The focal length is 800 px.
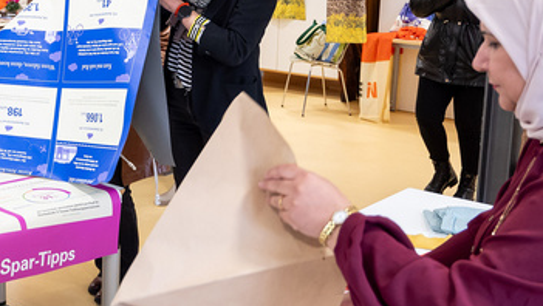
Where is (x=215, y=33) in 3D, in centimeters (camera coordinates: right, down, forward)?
(-18, -40, 262)

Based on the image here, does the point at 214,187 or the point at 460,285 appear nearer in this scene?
the point at 460,285

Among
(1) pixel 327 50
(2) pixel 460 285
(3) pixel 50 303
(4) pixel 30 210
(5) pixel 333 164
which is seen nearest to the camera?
(2) pixel 460 285

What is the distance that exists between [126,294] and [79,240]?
3.00ft

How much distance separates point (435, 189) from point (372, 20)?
175 inches

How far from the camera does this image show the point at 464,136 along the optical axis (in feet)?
15.4

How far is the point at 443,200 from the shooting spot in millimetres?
2512

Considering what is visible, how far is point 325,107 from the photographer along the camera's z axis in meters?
8.56

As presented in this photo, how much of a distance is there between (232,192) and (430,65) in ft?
12.0

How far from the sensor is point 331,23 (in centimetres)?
761

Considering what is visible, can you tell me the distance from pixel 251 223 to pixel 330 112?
7186mm

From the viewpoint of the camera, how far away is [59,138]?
2144 mm

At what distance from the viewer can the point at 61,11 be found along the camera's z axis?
223 centimetres

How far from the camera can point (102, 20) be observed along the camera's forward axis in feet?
7.13

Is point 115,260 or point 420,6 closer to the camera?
point 115,260

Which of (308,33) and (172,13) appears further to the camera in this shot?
(308,33)

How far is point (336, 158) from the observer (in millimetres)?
6218

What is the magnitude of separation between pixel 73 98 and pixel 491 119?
100 inches

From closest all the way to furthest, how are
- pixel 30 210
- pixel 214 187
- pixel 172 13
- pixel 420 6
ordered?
pixel 214 187, pixel 30 210, pixel 172 13, pixel 420 6

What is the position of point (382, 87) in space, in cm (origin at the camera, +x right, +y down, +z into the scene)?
(110, -65, 791)

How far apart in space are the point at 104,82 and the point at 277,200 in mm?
1120

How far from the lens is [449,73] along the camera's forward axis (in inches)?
180

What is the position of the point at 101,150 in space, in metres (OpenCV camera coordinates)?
(-0.45, -0.01, 2.08)
